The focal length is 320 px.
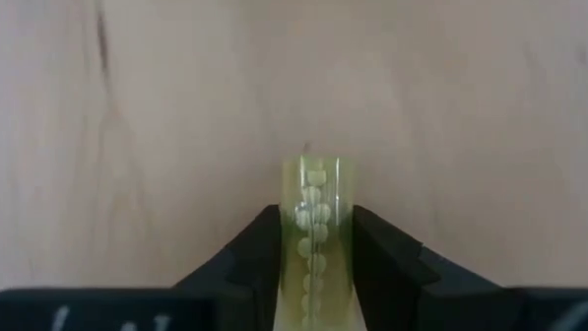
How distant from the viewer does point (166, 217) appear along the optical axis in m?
0.10

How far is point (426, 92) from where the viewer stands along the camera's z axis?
10.9 centimetres

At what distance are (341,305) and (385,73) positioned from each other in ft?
0.25

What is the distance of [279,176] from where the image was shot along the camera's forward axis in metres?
0.11

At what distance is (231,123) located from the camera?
10.7 centimetres

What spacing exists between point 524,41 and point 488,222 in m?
0.06

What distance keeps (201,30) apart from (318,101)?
4.7 cm

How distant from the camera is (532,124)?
11.0cm

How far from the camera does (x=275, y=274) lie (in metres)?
0.08

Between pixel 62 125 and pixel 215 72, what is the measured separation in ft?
0.18

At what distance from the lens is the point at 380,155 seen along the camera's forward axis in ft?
0.35

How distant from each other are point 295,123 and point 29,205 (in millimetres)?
93

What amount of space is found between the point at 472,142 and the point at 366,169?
0.04 meters

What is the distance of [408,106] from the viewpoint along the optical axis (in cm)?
10.9

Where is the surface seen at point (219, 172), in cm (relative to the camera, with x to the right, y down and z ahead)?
(-2.5, 0.2, 10.6)

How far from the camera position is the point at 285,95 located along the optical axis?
0.354 feet

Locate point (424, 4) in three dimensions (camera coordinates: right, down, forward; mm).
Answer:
(45, -56, 111)

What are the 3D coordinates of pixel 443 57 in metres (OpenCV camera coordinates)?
(0.051, -0.037, 0.110)
